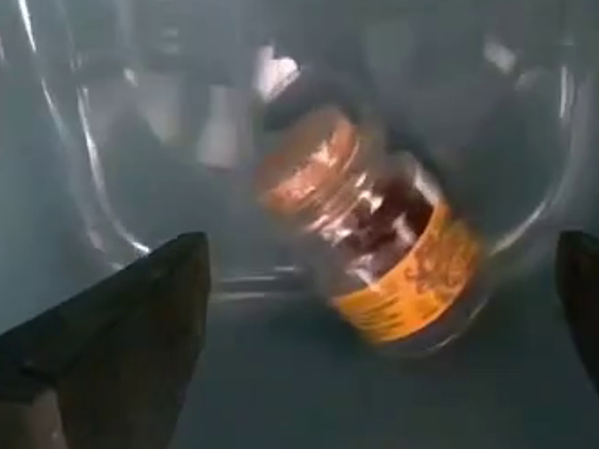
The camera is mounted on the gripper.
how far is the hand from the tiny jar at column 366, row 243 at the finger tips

0.047 m.

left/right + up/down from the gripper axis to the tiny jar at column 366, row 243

Left: 0.001 m; down: 0.021 m.

